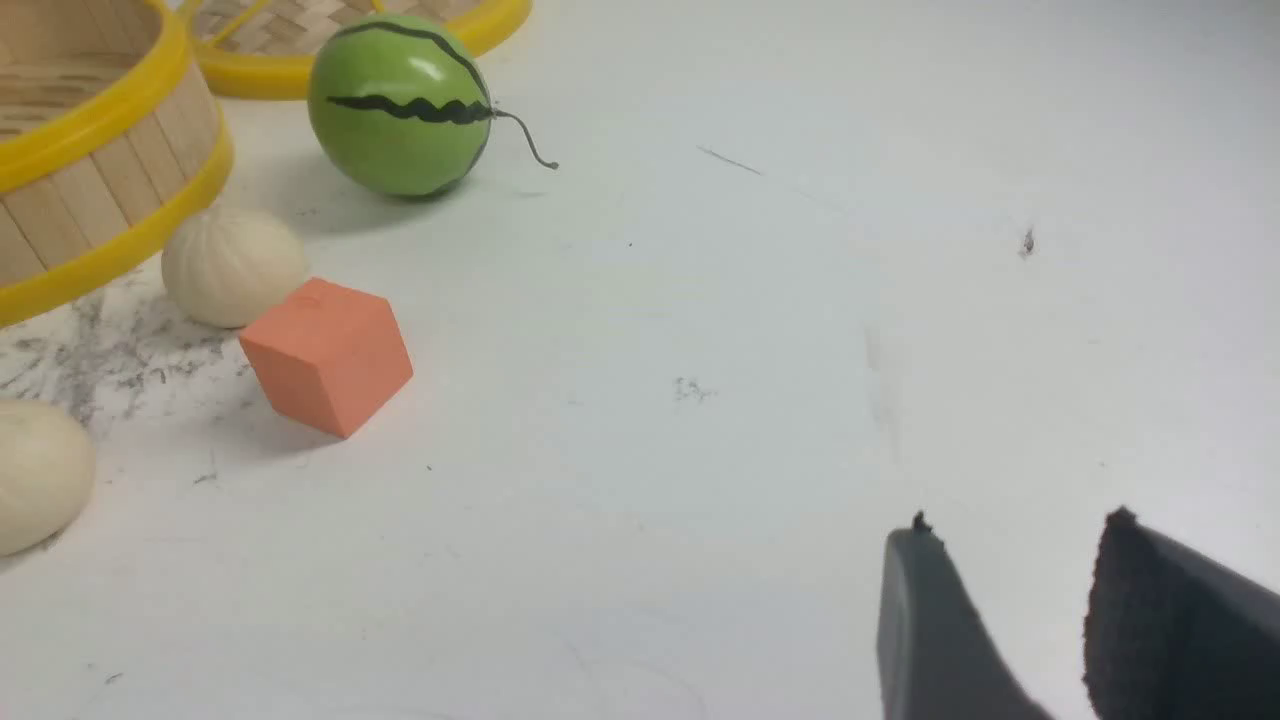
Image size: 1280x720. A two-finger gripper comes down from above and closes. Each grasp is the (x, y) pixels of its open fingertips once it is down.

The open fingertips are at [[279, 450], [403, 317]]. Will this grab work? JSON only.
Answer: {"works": true}

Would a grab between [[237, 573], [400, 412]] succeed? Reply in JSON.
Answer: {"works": false, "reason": "slips"}

